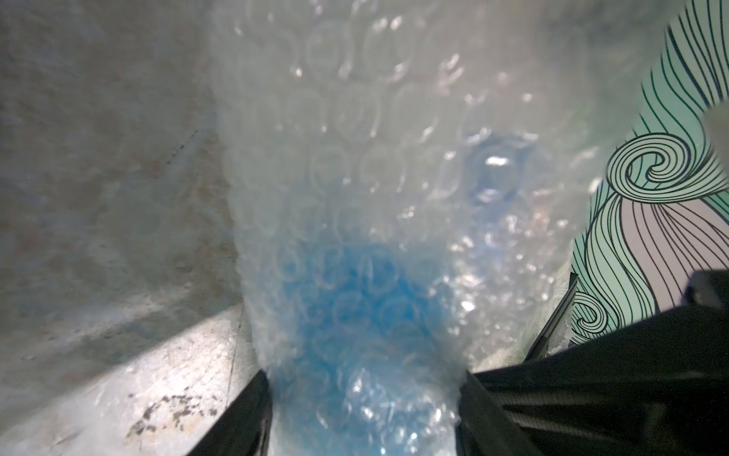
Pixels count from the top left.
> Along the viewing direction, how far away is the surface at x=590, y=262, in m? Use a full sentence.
The camera is separated from the surface at x=590, y=262 by 0.554 m.
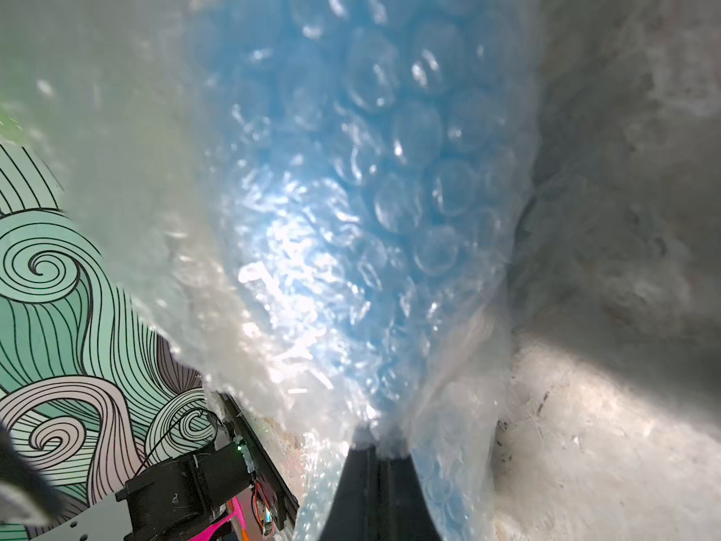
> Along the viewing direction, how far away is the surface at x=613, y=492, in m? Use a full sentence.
The camera is separated from the surface at x=613, y=492 by 0.094 m.
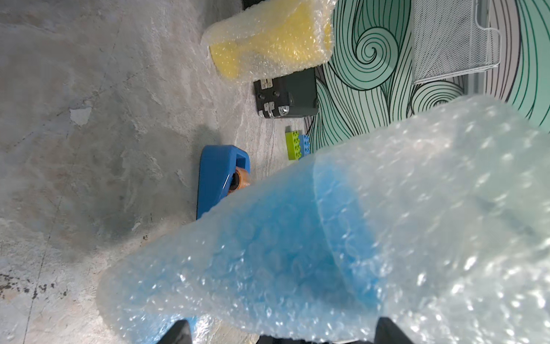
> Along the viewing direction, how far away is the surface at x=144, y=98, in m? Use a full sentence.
The camera is separated from the surface at x=144, y=98 by 0.291 m.
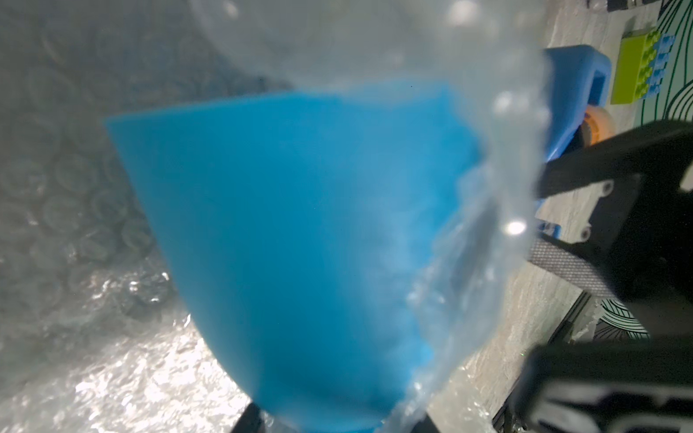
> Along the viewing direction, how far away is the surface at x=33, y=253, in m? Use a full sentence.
The camera is separated from the surface at x=33, y=253 by 0.078 m.
